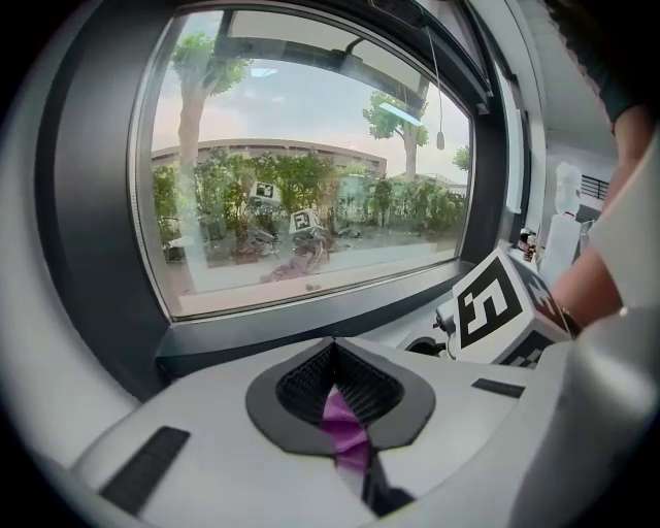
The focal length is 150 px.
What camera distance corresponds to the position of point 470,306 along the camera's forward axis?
0.093 metres

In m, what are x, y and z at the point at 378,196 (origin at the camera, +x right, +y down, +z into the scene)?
(0.099, -0.140, 0.305)

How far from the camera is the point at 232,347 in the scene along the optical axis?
0.172 metres

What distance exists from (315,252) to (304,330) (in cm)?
13.9

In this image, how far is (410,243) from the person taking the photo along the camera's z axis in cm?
39.4

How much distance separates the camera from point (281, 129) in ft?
0.628

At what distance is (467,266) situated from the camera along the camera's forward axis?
1.509 feet

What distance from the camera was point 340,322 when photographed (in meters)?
0.237

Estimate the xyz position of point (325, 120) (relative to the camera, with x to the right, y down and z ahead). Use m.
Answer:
(-0.011, -0.244, 0.210)

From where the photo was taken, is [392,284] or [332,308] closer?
[332,308]

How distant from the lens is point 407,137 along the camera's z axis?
28.4cm

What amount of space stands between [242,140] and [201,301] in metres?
0.268

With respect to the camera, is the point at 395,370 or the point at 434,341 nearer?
the point at 395,370

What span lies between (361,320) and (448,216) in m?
0.457

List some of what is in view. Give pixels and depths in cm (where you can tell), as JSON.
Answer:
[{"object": "cloth", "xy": [344, 434]}, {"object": "dark frame rail", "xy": [309, 325], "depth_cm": 22.4}]

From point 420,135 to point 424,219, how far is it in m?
0.222

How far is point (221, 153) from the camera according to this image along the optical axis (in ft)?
0.558

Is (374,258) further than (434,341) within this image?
Yes
